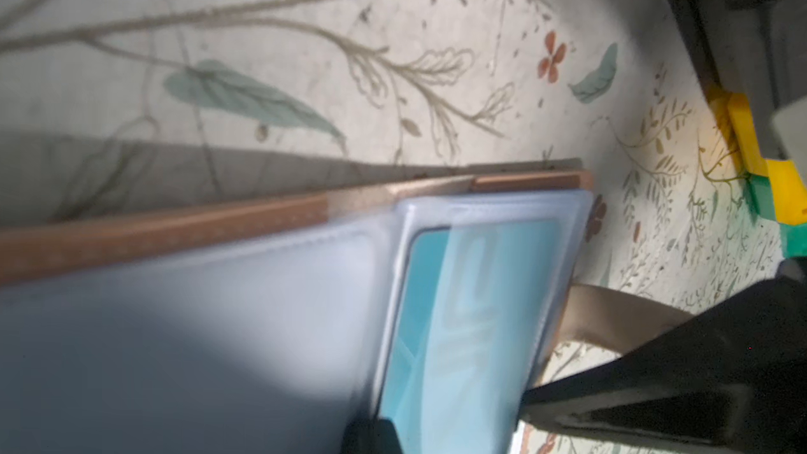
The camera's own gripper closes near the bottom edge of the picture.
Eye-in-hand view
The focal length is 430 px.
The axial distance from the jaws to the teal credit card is 0.028 meters.
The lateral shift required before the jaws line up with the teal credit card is 0.029 meters to the right.
